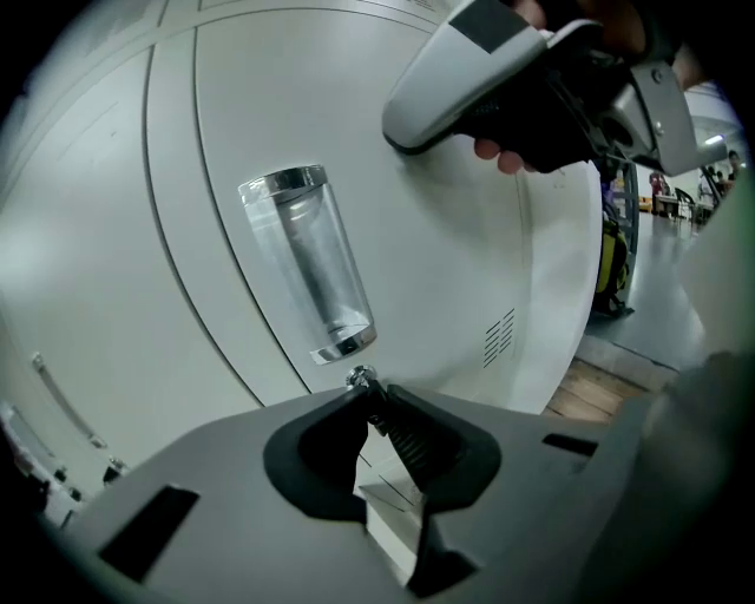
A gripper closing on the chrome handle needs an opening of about 4 cm.
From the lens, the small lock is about 13 cm away.
